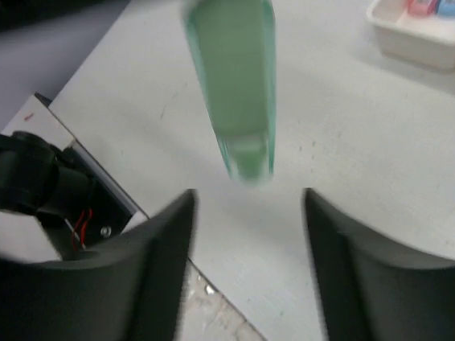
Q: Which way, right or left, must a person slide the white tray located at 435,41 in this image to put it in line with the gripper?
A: Left.
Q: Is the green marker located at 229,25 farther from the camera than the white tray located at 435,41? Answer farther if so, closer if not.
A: Closer.
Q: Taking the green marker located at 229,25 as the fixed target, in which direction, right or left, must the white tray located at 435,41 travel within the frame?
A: Left.
